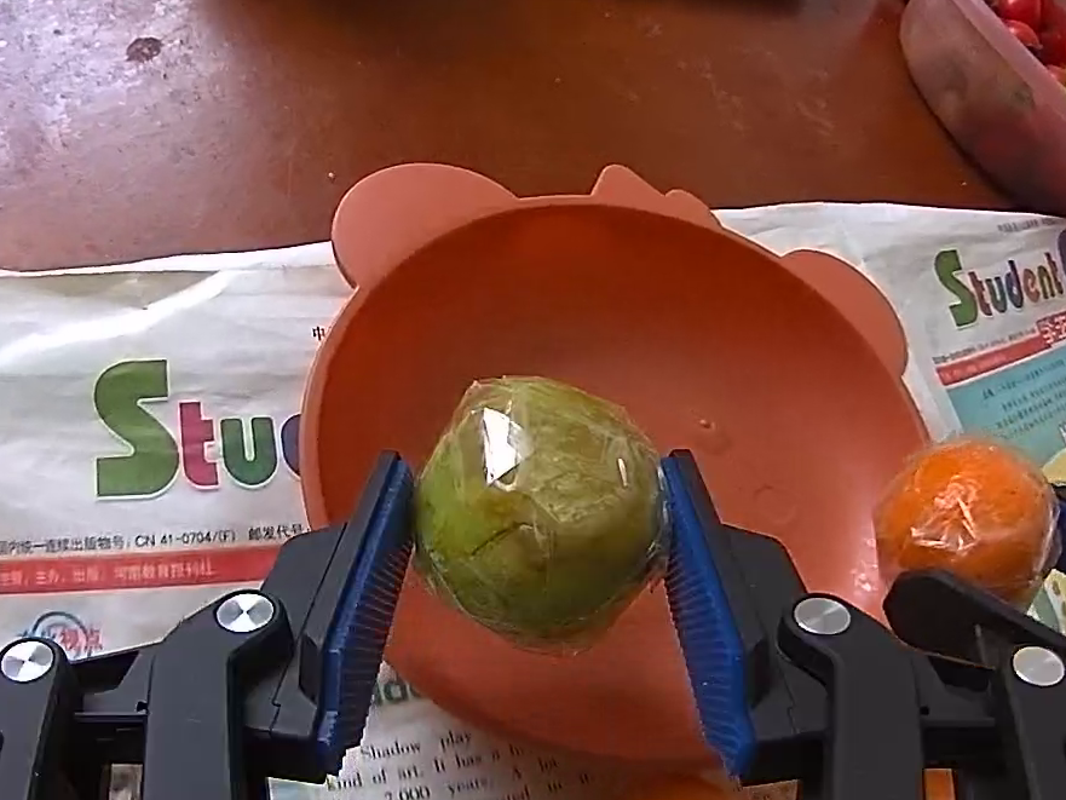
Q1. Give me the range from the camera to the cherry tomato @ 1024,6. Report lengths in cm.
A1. 34.2 cm

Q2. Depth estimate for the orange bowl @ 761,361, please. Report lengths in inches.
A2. 7.8 in

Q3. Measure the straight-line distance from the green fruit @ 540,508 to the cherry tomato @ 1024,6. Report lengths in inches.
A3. 16.8 in

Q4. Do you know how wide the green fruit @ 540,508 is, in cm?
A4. 3.6 cm

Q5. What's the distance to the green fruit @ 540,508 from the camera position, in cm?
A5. 9.5 cm

